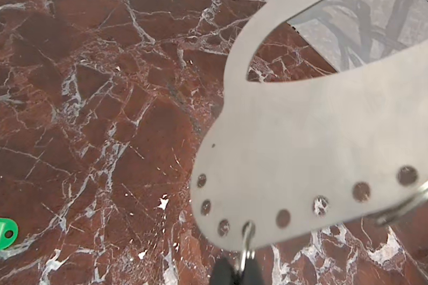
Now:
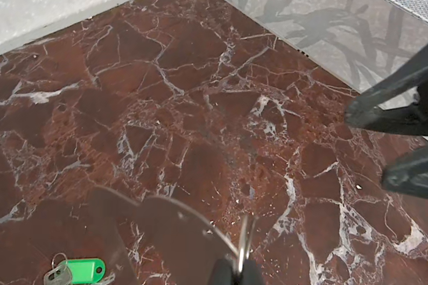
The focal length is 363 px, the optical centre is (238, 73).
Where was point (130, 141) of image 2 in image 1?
[79, 84]
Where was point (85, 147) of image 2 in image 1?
[20, 79]
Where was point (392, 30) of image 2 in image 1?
[394, 20]
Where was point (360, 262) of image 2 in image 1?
[331, 266]
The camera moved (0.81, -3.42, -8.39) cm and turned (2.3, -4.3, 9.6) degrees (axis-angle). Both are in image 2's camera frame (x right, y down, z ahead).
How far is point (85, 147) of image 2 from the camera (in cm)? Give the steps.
Same point in image 1: (20, 79)
Lens distortion: small, but non-square pixels can throw off triangulation
Estimated depth: about 48.1 cm
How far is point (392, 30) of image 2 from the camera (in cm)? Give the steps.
Same point in image 1: (394, 20)
Lens distortion: small
Corrected for the turn = (394, 20) rotated by (-2.3, 4.3, -9.6) degrees = (416, 5)
Disparity in y = 5 - 30 = -25 px
Pixels from centre = 5 - 73 = -68 px
Depth = (focal length * move down - pixels from centre * move ahead) / disparity = (363 * (-3.42) - (-68) * (-8.39)) / (-25) = (-1241.46 - 570.52) / (-25) = -1811.98 / (-25) = 72.5 cm
